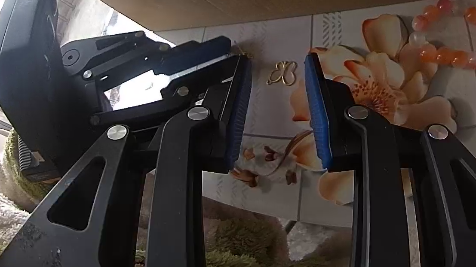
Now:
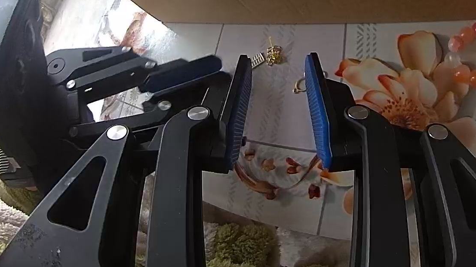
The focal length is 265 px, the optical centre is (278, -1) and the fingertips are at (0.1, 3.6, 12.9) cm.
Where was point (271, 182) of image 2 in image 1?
[252, 170]
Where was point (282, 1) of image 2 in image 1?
out of view
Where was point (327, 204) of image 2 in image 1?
[303, 189]
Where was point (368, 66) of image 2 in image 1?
[334, 53]
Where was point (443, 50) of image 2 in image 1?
[408, 30]
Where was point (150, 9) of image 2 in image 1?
[140, 20]
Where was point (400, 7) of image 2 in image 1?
out of view
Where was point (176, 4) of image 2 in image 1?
[161, 12]
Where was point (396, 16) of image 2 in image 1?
[360, 2]
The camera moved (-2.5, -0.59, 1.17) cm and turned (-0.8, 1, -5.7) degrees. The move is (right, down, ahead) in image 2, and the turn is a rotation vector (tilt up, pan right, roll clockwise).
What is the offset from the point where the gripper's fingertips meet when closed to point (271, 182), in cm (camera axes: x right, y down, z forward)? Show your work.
Same point in image 1: (252, 170)
Lens distortion: too large to triangulate
Depth ≈ 13.0 cm
Right of the camera ≈ -0.4 cm
Down from the camera ≈ 10.9 cm
Offset = (right, down, depth) - fingertips = (-0.4, 10.9, 13.0) - (0.1, 3.6, 12.9) = (-0.5, 7.3, 0.1) cm
Between the fingers? no
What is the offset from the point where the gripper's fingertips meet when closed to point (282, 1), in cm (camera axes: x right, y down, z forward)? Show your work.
Same point in image 1: out of view, so can't triangulate
Depth ≈ 15.7 cm
Right of the camera = (x - centre x) * depth / focal length = (282 - 278) * 15.7 / 265 = 0.2 cm
Down from the camera = (y - centre y) * depth / focal length = (1 - (-1)) * 15.7 / 265 = 0.1 cm
Offset = (right, down, depth) - fingertips = (0.2, 0.1, 15.7) - (0.1, 3.6, 12.9) = (0.1, -3.5, 2.8) cm
Between the fingers? no
